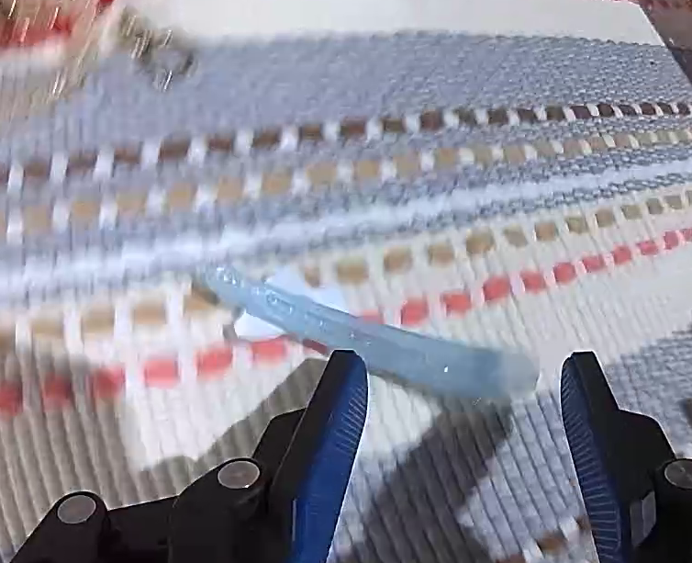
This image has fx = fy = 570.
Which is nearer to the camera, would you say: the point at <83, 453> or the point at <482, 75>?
the point at <83, 453>
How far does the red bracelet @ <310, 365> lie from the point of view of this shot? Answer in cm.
no red bracelet in this image
